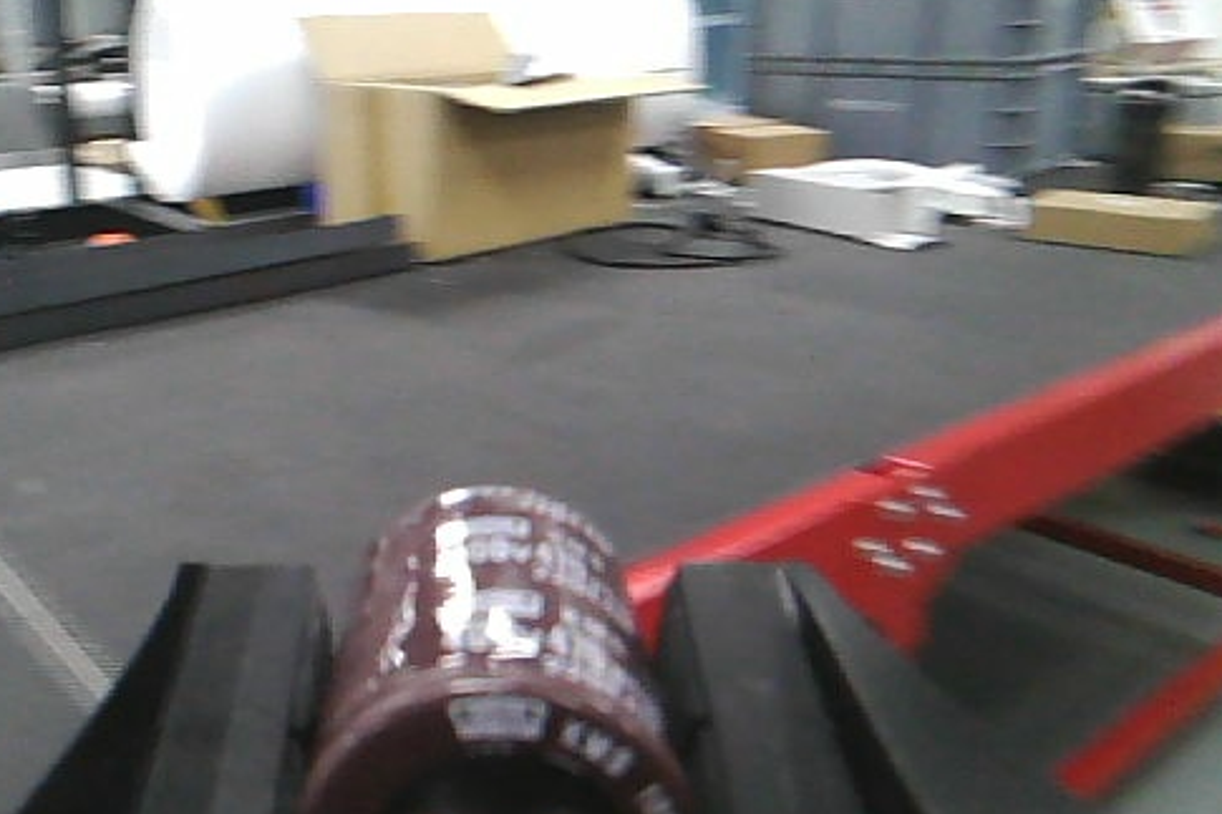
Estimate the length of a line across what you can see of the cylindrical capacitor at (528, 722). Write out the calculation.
Actual size ≈ 2.7 cm
Edge pixels: (321, 722), (663, 722)
Apparent size = 663 − 321 = 342 px
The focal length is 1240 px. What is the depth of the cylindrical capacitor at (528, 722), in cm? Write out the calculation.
Depth = focal length × actual size / apparent size = 1240 × 2.7 / 342 = 9.8 cm
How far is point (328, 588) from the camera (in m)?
0.875
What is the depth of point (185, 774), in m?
0.091
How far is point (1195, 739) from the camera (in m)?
2.587
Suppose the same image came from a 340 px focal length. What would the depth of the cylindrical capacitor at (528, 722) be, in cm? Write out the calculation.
Depth = focal length × actual size / apparent size = 340 × 2.7 / 342 = 2.7 cm
